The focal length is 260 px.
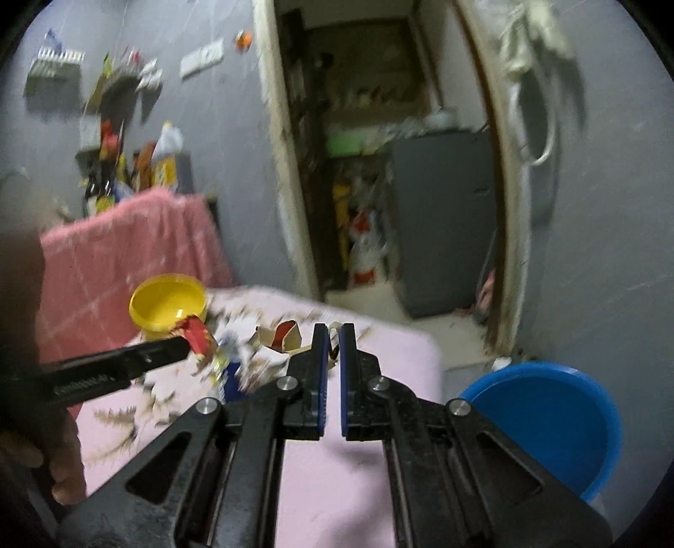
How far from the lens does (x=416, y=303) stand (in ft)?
3.897

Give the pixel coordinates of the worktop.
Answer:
(379, 349)

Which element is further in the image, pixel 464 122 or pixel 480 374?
pixel 464 122

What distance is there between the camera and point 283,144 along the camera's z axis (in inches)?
26.53

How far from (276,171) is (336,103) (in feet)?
4.595

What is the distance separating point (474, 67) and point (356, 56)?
137.2 cm

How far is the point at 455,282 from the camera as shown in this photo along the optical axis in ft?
3.658

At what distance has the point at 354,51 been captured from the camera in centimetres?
150.3

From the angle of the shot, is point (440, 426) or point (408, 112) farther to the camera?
point (408, 112)

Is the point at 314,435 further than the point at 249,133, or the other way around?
the point at 249,133

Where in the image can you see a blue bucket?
(552, 412)

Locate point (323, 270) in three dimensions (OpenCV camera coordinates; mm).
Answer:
(-55, 16, 1652)

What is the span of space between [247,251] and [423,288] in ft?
2.610

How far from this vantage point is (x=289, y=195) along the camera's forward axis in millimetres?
720

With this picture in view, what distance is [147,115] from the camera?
25.56 inches

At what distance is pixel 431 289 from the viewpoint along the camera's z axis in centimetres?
114.8

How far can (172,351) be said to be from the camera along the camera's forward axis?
145 mm

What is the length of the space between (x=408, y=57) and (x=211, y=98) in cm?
168.3

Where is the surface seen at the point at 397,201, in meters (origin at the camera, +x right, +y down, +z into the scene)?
(0.269, -0.274, 1.021)
